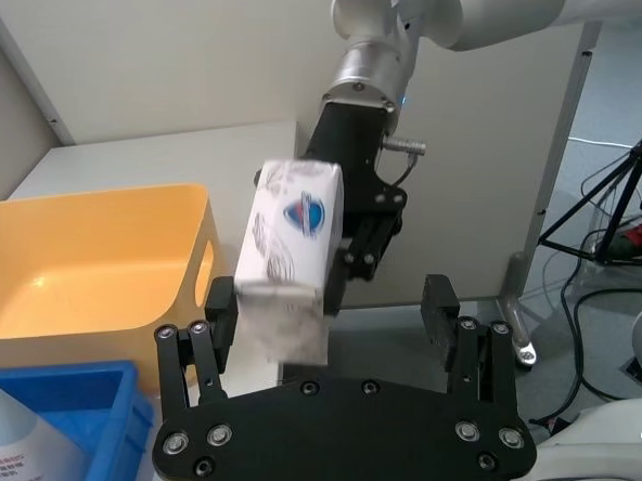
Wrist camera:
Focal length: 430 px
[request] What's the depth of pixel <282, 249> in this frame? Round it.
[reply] 17 centimetres
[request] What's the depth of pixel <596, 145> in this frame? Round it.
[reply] 188 centimetres
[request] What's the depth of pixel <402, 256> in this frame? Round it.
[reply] 105 centimetres
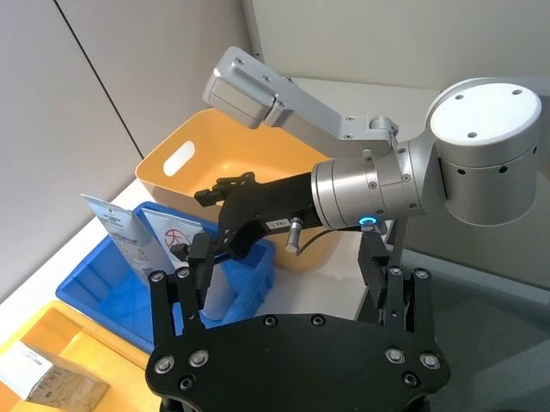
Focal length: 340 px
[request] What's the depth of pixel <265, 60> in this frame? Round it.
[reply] 89 centimetres
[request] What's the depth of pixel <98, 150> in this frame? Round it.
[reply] 58 centimetres
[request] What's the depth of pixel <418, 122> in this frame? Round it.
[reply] 67 centimetres
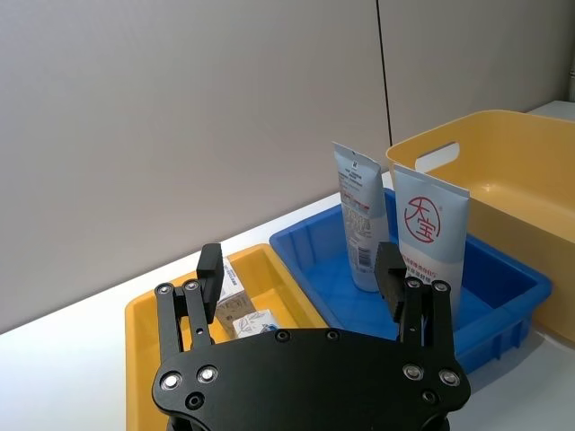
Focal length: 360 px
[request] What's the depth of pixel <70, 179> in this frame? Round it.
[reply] 45 centimetres
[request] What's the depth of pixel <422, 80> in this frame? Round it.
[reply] 59 centimetres
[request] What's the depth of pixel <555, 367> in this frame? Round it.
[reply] 31 centimetres
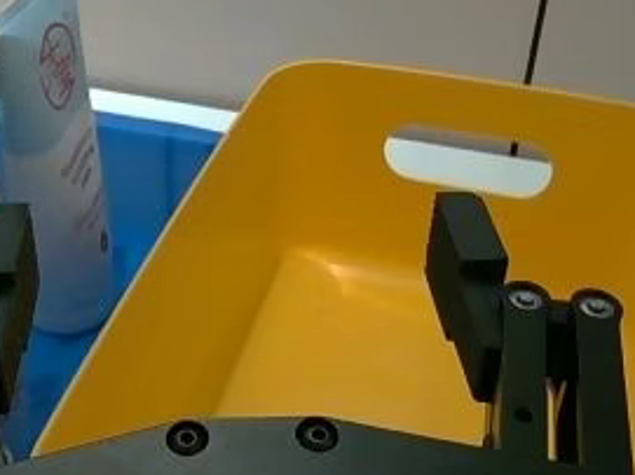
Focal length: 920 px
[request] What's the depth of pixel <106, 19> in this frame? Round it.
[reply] 64 centimetres
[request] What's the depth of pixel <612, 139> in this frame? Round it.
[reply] 42 centimetres
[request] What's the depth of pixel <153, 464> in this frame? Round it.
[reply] 12 centimetres
